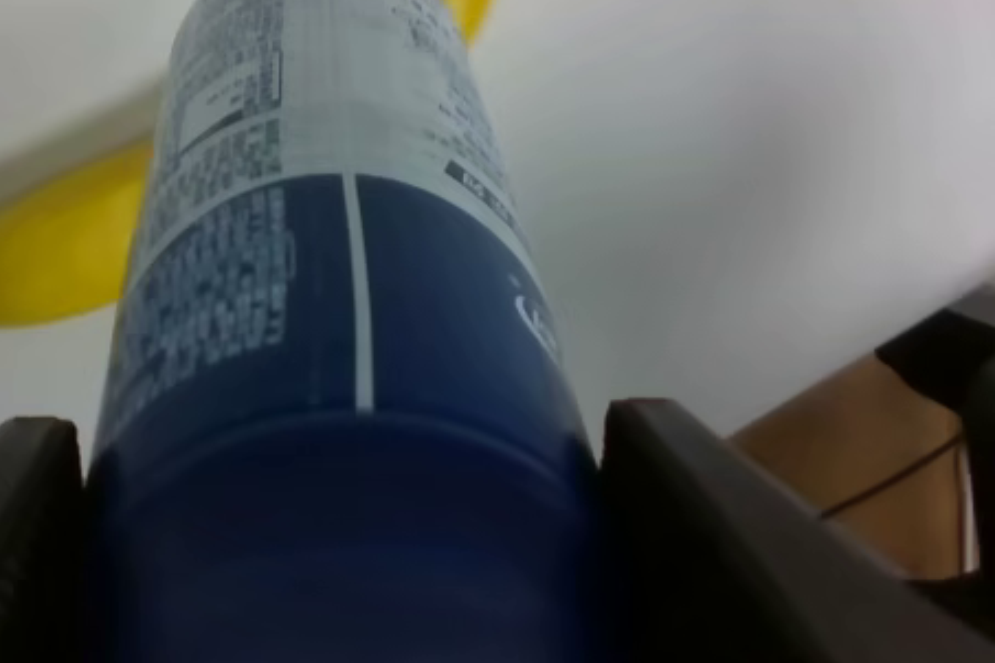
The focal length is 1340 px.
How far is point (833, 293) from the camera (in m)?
0.481
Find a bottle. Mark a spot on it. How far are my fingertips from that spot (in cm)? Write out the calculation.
Where the fingertips would meet: pixel (341, 507), depth ≈ 12.0 cm
Bottle: pixel (345, 523), depth ≈ 8.9 cm
Forward = object depth − fingertip depth = 8.9 − 12.0 = -3.1 cm
Right of the fingertips ≈ -0.1 cm
Down from the fingertips ≈ -0.6 cm
Distance = √(forward² + right² + down²) = √((-3.1)² + (-0.1)² + (-0.6)²) = 3.2 cm
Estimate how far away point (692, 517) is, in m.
0.095
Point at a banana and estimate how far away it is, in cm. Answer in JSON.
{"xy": [42, 260], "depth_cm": 30.2}
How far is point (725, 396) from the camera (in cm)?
46.8
